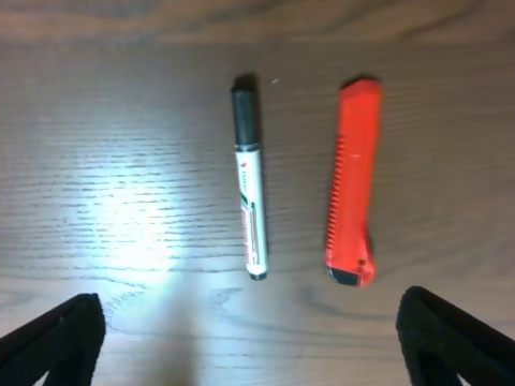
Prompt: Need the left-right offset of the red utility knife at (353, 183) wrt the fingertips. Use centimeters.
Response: 7.0 cm right

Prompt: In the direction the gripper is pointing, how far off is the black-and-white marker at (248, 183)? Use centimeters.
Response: 13.4 cm

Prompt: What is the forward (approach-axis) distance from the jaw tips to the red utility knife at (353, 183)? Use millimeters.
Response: 140 mm

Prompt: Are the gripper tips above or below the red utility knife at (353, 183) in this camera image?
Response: below

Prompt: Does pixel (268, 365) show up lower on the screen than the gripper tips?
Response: yes

